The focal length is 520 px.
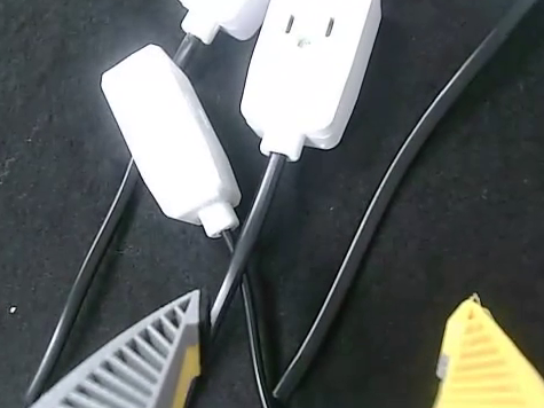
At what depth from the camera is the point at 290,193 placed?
16.2cm

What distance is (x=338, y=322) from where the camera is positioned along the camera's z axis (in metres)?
0.148

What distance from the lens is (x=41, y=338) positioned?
0.566 feet

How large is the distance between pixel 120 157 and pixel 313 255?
78 mm

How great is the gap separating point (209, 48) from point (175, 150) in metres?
0.054

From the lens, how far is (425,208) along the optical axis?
0.493ft

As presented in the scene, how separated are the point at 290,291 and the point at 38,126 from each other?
0.119 m

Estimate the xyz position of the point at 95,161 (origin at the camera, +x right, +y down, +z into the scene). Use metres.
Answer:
(-0.064, -0.016, 0.185)

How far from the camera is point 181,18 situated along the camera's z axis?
19.1cm

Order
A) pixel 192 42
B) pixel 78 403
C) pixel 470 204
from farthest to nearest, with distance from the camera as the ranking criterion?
pixel 192 42, pixel 470 204, pixel 78 403

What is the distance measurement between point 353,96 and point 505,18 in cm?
4.5

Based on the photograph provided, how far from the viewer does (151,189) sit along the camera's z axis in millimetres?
146

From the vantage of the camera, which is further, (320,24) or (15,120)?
(15,120)

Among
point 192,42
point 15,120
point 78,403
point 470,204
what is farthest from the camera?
point 15,120

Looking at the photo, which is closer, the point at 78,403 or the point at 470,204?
the point at 78,403

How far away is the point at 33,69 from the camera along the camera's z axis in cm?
20.4

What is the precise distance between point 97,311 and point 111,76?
7.6cm

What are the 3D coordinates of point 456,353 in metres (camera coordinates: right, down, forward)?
(0.038, 0.031, 0.110)

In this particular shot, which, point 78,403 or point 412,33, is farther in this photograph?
point 412,33

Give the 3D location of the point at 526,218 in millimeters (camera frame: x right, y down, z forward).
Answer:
(66, 4, 143)

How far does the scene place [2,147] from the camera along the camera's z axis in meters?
0.199

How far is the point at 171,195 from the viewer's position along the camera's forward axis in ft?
0.473
